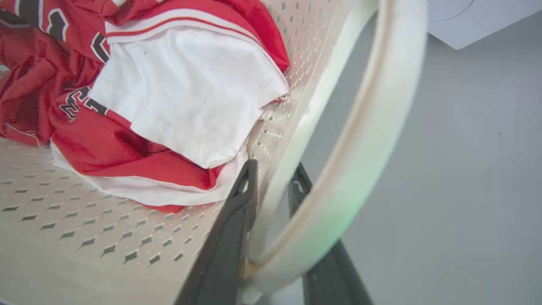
**quick q: point 43,145 under 0.09 metres from the cam?**
no

**Between point 82,141 and point 102,116, how far is it in metres?**
0.028 metres

**Tell me the distance from the viewpoint to point 58,155. I need it in metres.**
0.183 metres

**Which has the lower depth value, point 82,141 or point 67,254?**
point 67,254

**How far is point 91,27 from me, looking through this camera in metres?**
0.189 metres

**Judging from the image, how far is point 67,254 from point 231,145 in metres?**
0.130 metres

**how far away is point 102,116 from the camera in this shot
I need it in metres.**
0.180 metres

**Please report the distance between the lens and point 231,145. I need it in metres.**
0.198 metres

